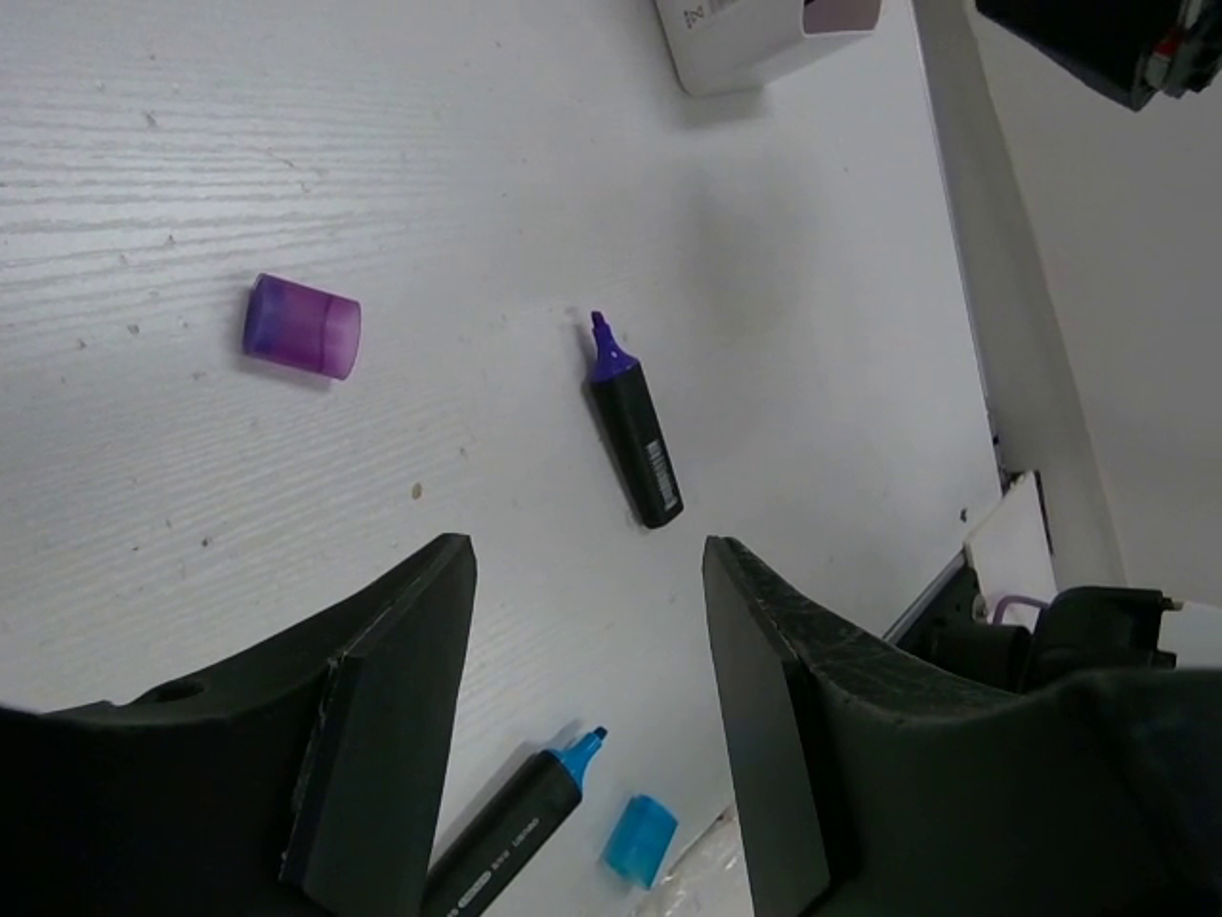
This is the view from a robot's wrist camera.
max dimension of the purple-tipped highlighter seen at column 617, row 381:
99 mm
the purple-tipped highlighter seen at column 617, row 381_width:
23 mm
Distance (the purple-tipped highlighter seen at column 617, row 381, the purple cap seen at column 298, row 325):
135 mm
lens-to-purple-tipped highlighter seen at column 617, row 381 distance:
319 mm
